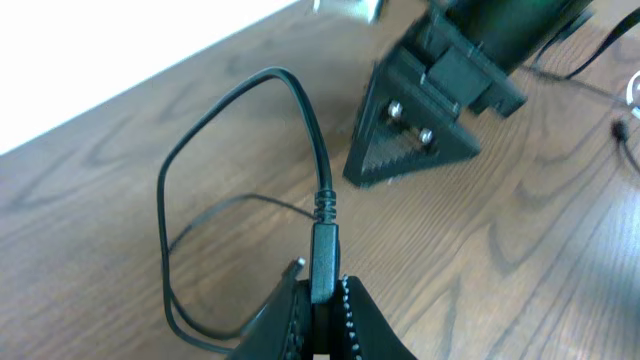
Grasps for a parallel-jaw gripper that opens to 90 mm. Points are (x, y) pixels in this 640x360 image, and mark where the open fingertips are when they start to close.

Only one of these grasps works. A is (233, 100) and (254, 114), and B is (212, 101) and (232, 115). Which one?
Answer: B

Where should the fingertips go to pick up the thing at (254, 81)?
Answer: [[212, 103], [229, 115]]

